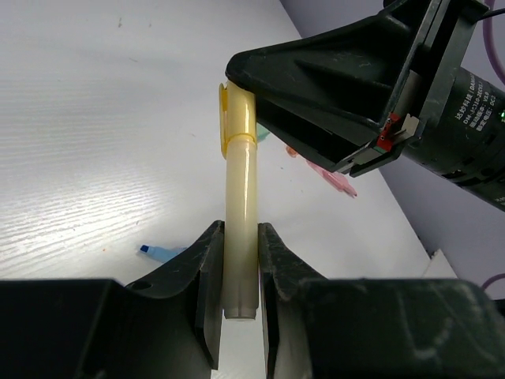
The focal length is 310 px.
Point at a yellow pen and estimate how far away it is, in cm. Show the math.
Position in the image: (240, 197)
Opposite edges: (225, 200), (256, 199)
Span in pixels = sqrt((256 - 225)^2 + (200 - 199)^2) = 31 px
Physical span: about 1.4 cm
Distance = focal length * physical span / span in pixels = 310 * 1.4 / 31 = 14.0 cm
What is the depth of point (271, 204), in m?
0.392
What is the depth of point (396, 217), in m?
0.610
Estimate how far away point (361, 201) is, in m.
0.545
